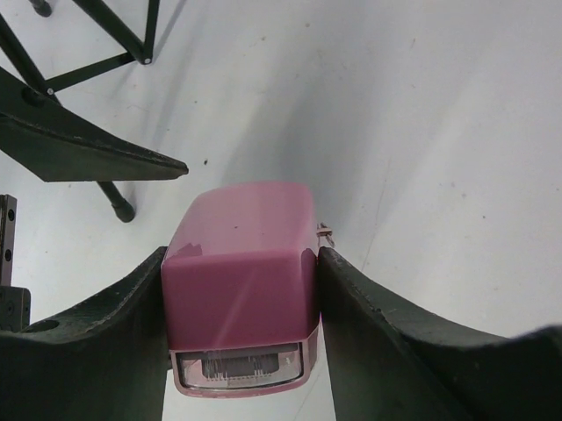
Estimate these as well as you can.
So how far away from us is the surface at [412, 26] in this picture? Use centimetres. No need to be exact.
roughly 37 centimetres
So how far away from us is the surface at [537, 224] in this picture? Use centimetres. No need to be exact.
roughly 33 centimetres
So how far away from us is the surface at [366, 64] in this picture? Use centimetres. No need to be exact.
roughly 37 centimetres
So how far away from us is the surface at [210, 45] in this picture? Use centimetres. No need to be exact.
roughly 41 centimetres
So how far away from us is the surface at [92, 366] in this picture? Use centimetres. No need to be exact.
roughly 6 centimetres
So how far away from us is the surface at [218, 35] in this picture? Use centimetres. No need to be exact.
roughly 41 centimetres
